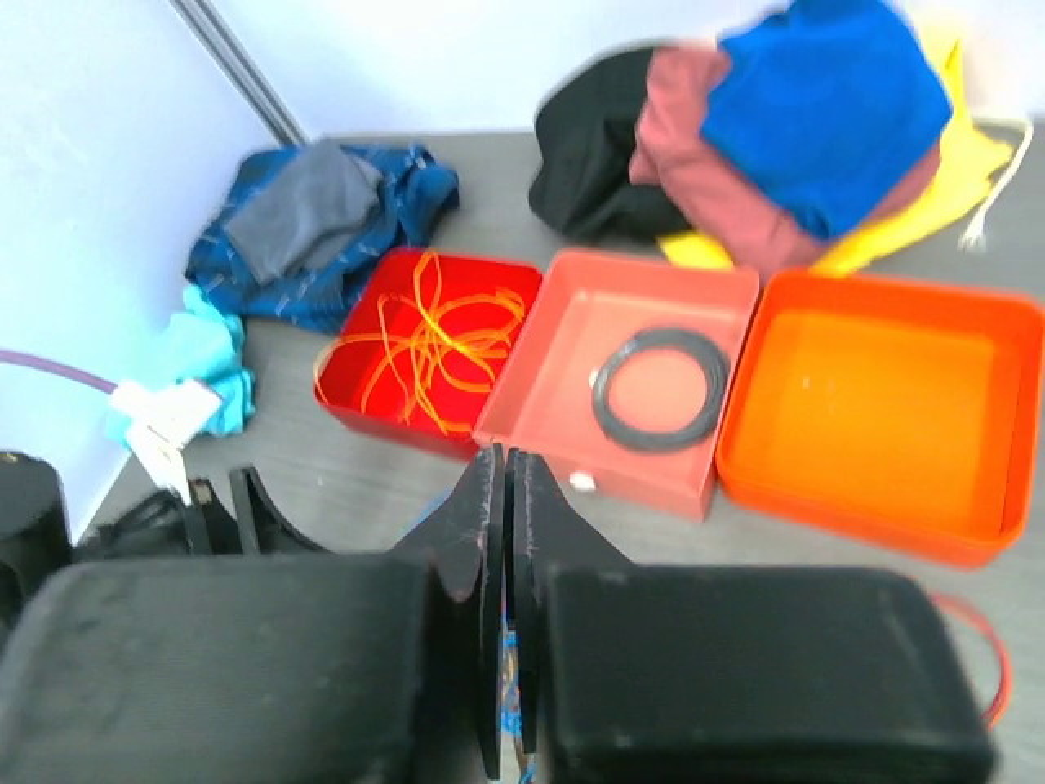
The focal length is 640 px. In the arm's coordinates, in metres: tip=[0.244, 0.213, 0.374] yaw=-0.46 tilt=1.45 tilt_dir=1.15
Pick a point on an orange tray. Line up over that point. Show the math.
Orange tray: pixel (879, 423)
Going straight down, the gripper lands at: (685, 684)
Error right in the picture ≈ 0.167 m
Error up in the picture ≈ 0.173 m
Picture right, in the arm's axes = (cos(yaw), sin(yaw)) = (cos(-0.46), sin(-0.46)) = (0.896, -0.444)
Picture up, in the arm's axes = (-sin(yaw), cos(yaw)) = (0.444, 0.896)
Move = error right · picture right + error up · picture up = 0.167 · (0.896, -0.444) + 0.173 · (0.444, 0.896) = (0.226, 0.081) m
New position = tip + move = (0.244, 0.213) + (0.226, 0.081) = (0.470, 0.294) m
Distance to move = √(0.226² + 0.081²) = 0.240 m
Lined up to begin with (within 0.02 m)? 0.240 ≥ 0.02, so no
